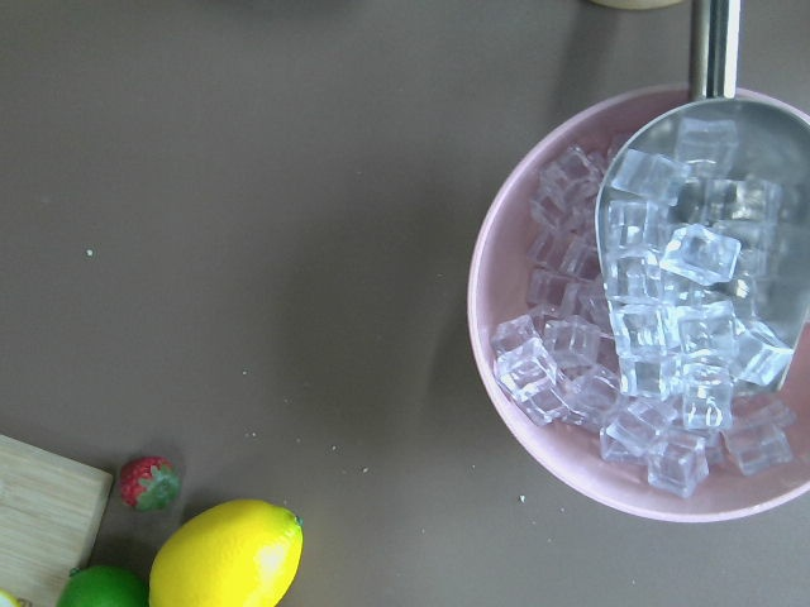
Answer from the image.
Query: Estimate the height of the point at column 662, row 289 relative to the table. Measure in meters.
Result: 0.089 m
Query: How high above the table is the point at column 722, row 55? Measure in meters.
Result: 0.117 m
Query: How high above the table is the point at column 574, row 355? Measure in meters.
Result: 0.059 m
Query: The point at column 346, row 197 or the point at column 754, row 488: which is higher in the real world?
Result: The point at column 754, row 488
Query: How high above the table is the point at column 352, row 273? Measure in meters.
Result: 0.000 m
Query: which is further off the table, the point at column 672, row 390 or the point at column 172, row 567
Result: The point at column 672, row 390
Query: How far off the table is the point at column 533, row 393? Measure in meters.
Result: 0.067 m
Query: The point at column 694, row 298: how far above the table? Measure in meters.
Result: 0.087 m
